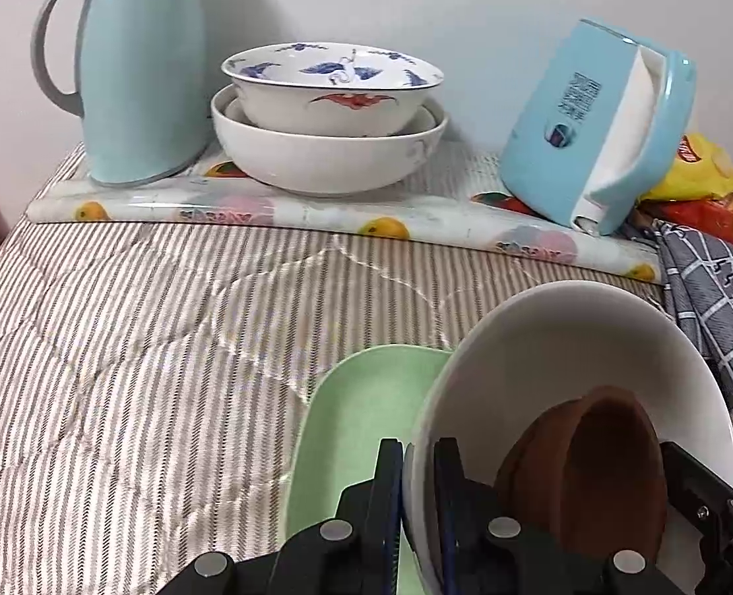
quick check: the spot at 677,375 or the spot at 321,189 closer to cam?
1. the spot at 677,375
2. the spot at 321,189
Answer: 1
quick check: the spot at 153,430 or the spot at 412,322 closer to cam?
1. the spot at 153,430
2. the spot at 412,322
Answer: 1
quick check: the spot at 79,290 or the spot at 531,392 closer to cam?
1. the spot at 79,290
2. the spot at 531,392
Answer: 2
